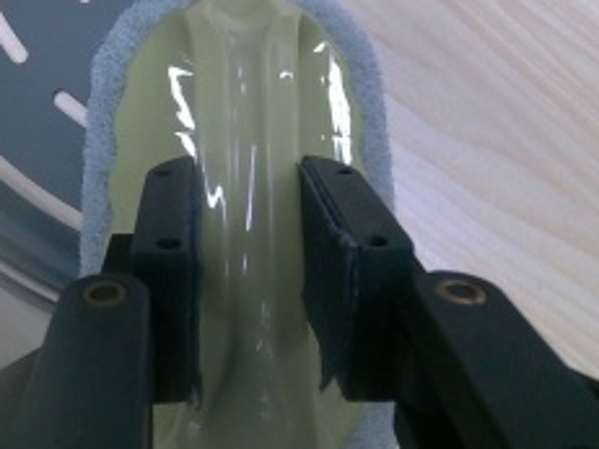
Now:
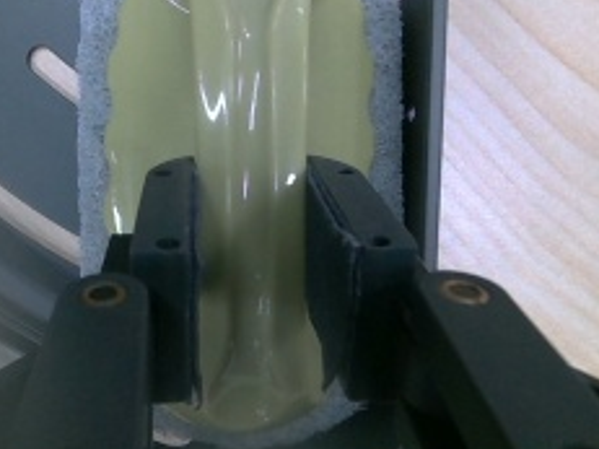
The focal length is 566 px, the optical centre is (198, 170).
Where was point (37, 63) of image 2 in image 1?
[58, 101]
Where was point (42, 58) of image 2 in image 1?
[62, 98]
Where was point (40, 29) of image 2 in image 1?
[62, 79]
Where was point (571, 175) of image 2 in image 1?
[403, 166]
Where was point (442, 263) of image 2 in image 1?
hidden
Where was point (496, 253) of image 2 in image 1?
hidden
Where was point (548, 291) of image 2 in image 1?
hidden
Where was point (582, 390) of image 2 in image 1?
on the gripper
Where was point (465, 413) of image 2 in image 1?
on the gripper
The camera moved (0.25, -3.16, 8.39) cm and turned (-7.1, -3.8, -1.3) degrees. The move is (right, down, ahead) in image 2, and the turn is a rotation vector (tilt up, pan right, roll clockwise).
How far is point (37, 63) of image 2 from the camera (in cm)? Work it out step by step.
Same point in image 1: (58, 101)
Lens distortion: small
Without the rotation = (58, 101) rotated by (7.1, 3.8, 1.3) degrees = (97, 27)
Shift in x = 97 - 37 = 60 px
Pixels from centre = 97 - 198 = -101 px
Depth = (focal length * move right - pixels from centre * move ahead) / shift = (566 * 0.25 - (-101) * 8.39) / 60 = (141.5 - (-847.39)) / 60 = 988.89 / 60 = 16.5 cm
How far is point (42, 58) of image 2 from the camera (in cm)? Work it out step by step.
Same point in image 1: (62, 98)
Lens distortion: small
Without the rotation = (62, 98) rotated by (7.1, 3.8, 1.3) degrees = (101, 24)
Shift in x = 101 - 42 = 59 px
Pixels from centre = 101 - 198 = -97 px
Depth = (focal length * move right - pixels from centre * move ahead) / shift = (566 * 0.25 - (-97) * 8.39) / 59 = (141.5 - (-813.83)) / 59 = 955.33 / 59 = 16.2 cm
